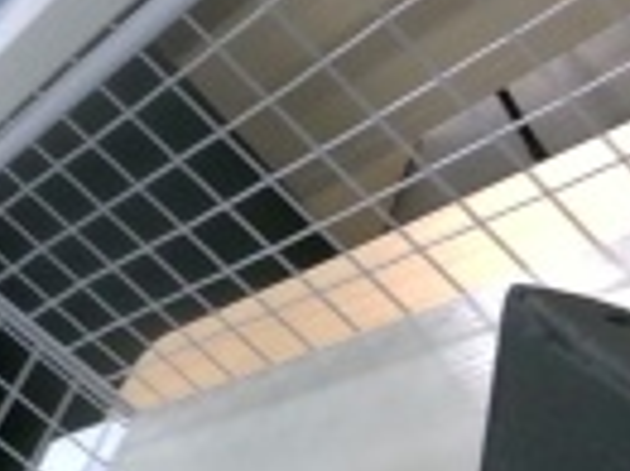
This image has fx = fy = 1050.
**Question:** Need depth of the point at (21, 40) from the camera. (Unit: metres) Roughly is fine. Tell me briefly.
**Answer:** The camera is separated from the point at (21, 40) by 0.17 m.

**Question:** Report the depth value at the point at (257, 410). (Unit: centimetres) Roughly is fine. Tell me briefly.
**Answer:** Seen from the camera, the point at (257, 410) lies at a depth of 44 cm.

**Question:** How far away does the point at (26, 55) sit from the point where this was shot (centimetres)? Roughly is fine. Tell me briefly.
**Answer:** The camera sees the point at (26, 55) at a depth of 17 cm.

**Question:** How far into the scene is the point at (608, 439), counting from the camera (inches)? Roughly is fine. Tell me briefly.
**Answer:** The point at (608, 439) lies at roughly 4 in from the camera.

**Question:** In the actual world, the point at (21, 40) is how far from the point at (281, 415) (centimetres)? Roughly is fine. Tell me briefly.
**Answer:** distance from the point at (21, 40) to the point at (281, 415) is roughly 28 cm

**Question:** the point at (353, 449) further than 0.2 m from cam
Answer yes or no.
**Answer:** yes

